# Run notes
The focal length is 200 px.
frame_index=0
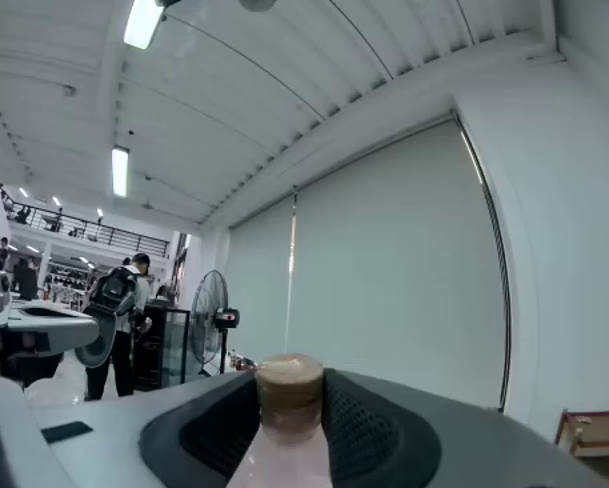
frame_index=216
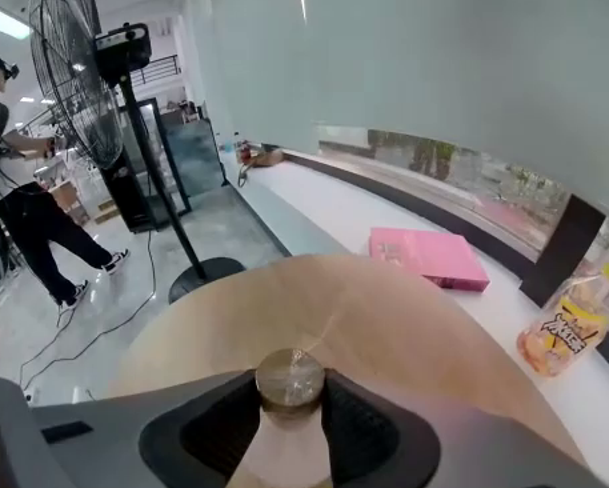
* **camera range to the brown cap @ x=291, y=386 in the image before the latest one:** 0.3 feet
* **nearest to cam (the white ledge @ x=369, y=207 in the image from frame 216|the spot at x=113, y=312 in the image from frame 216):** the white ledge @ x=369, y=207 in the image from frame 216
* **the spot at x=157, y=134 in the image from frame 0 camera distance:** 6.3 feet
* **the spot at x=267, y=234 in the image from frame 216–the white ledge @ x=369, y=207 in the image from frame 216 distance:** 2.7 feet
